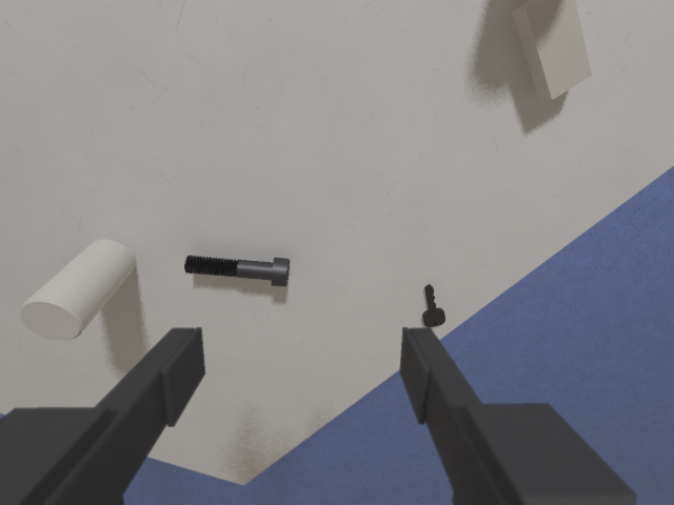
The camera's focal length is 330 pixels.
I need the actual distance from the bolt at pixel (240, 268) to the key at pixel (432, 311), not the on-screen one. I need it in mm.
190 mm
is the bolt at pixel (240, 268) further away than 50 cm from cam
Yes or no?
no
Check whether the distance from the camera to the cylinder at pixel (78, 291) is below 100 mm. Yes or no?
no
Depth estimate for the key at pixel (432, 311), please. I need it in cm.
33.2 cm
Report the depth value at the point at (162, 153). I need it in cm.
24.1 cm
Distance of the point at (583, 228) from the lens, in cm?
29.2 cm
